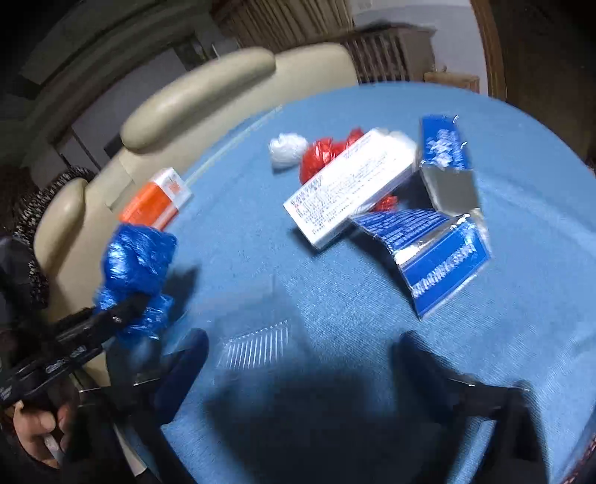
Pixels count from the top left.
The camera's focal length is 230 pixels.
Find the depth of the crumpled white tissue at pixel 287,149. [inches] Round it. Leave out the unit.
11
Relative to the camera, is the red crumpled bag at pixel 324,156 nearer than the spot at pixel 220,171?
Yep
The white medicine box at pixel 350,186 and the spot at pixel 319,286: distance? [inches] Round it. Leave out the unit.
3
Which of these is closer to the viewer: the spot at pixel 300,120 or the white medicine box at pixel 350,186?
white medicine box at pixel 350,186
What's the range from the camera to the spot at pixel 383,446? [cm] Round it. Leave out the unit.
9
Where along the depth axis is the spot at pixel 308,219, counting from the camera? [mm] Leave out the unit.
172
